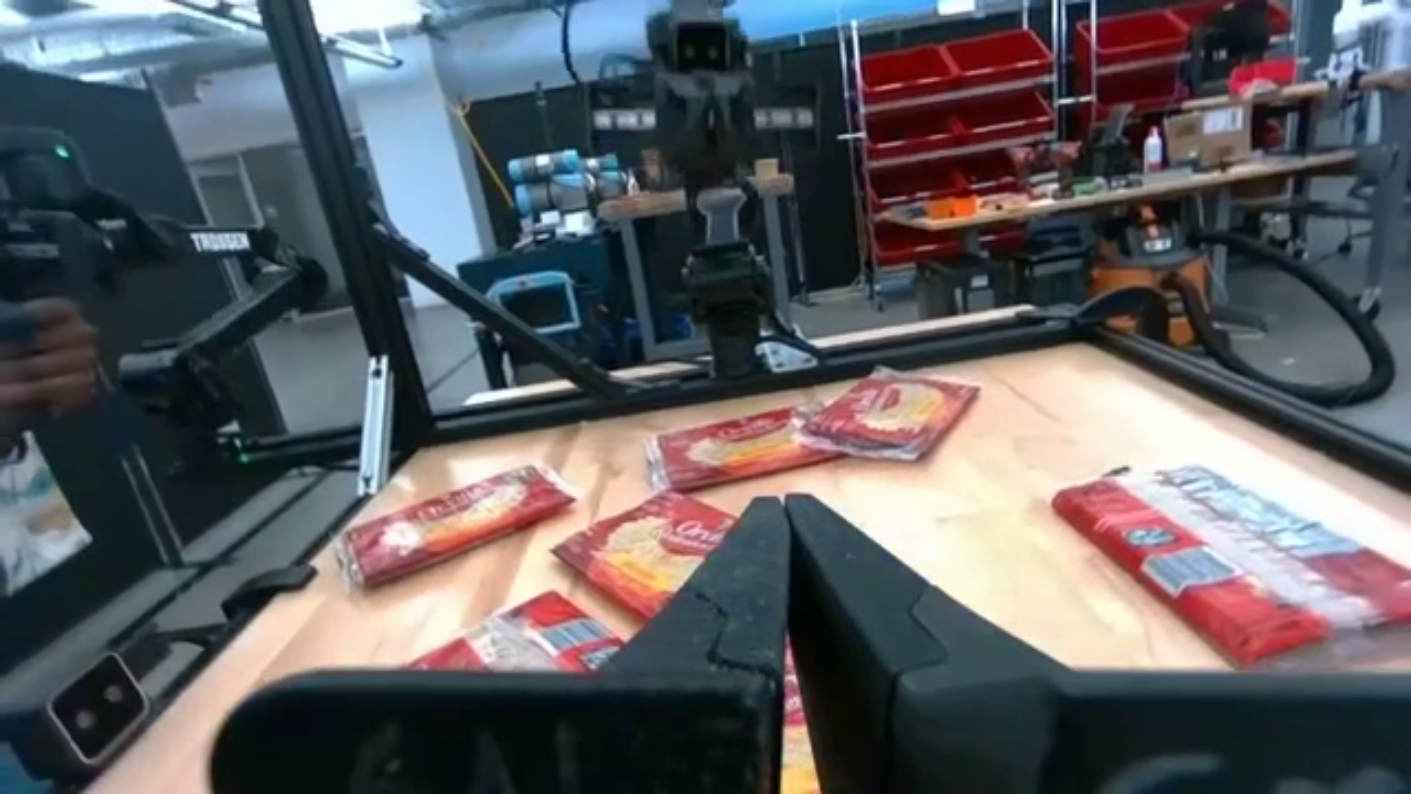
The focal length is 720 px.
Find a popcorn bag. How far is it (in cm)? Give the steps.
Position in the image: (404, 541)
Edges: (340, 566), (564, 484)
Size in pixels = √((564 − 340)² + (566 − 484)²) = 239 px
Actual size ≈ 17.3 cm
Depth = focal length × actual size / size in pixels = 720 × 17.3 / 239 = 52.1 cm
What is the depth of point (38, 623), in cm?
207.8
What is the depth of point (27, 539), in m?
2.08
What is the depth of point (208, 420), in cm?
76.3
